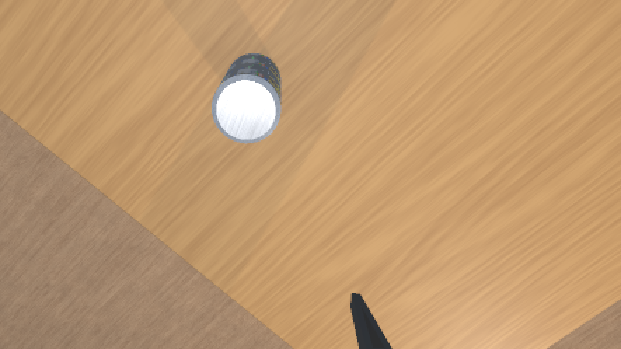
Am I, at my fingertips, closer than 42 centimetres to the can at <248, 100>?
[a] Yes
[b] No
[a] Yes
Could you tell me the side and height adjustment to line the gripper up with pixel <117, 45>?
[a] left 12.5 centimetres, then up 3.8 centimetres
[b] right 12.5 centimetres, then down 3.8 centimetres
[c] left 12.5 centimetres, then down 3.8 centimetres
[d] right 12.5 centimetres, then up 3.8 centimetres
[a] left 12.5 centimetres, then up 3.8 centimetres
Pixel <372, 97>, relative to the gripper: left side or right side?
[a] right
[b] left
[a] right
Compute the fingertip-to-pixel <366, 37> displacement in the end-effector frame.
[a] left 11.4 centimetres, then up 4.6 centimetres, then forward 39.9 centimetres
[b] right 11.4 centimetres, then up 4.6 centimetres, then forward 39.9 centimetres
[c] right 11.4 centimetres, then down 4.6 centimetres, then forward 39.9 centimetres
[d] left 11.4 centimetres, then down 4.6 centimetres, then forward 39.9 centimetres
[b] right 11.4 centimetres, then up 4.6 centimetres, then forward 39.9 centimetres
